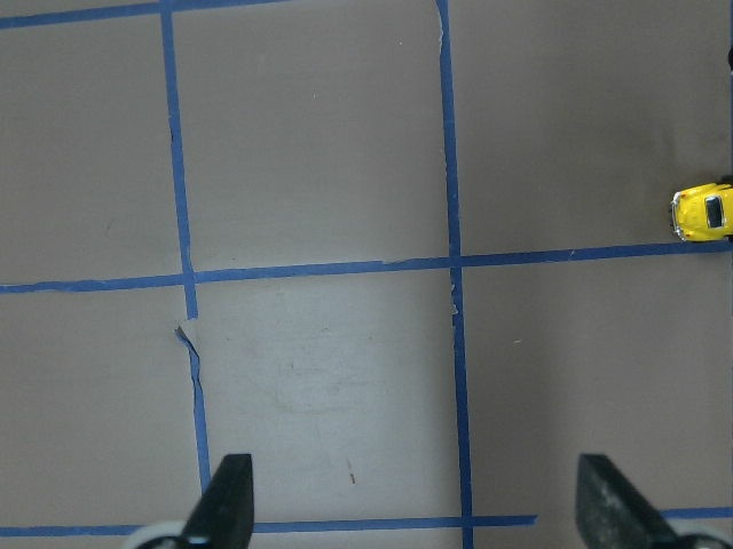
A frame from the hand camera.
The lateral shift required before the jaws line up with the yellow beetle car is 255 mm to the right.
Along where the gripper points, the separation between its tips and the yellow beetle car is 276 mm.
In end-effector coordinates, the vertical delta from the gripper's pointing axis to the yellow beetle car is 84 mm up.
